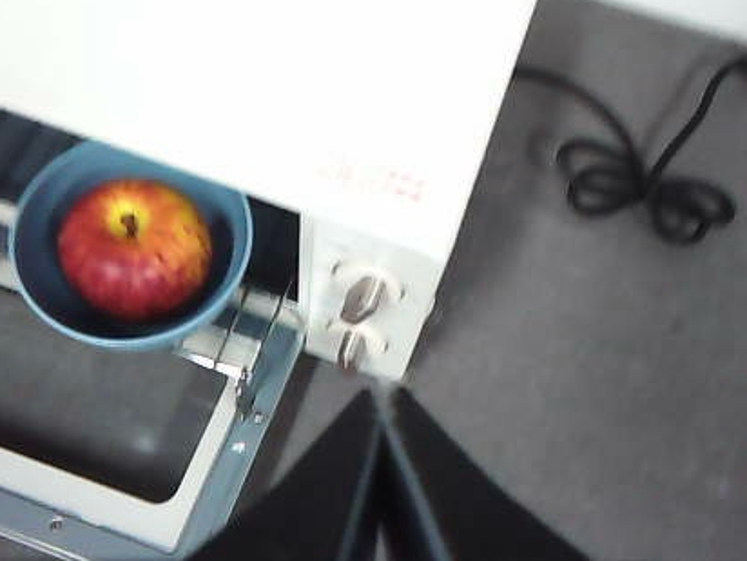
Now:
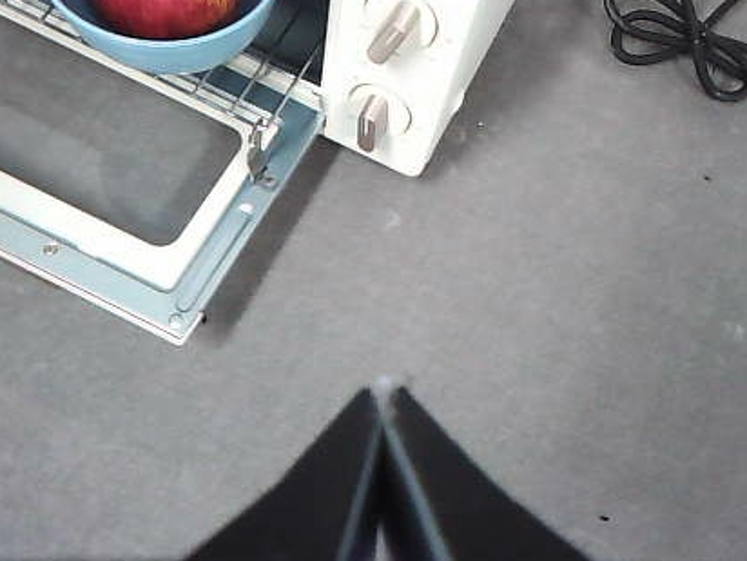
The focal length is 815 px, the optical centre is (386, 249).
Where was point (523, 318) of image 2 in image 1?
hidden
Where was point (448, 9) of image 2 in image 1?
[413, 279]
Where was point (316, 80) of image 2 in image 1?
[293, 301]
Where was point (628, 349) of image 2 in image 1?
[620, 522]
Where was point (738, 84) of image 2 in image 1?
[695, 224]
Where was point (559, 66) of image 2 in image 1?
[522, 229]
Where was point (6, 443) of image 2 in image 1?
out of view
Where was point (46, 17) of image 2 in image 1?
hidden
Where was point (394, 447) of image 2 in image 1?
on the gripper
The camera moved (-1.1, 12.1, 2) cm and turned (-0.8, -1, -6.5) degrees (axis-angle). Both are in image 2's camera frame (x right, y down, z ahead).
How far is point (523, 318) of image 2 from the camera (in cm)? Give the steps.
In image 1: hidden, so can't triangulate
Estimated depth: about 50.0 cm
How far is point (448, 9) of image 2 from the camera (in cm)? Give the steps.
In image 1: (413, 279)
Lens distortion: small
Without the rotation = (413, 279) rotated by (0.8, 1, 6.5) degrees = (424, 271)
Disparity in y = 271 - 9 = 262 px
Pixels from centre = 271 - 249 = 22 px
Depth = (focal length * move down - pixels from centre * move ahead) / disparity = (815 * 12.1 - 22 * 2) / 262 = (9861.5 - 44) / 262 = 9817.5 / 262 = 37.5 cm
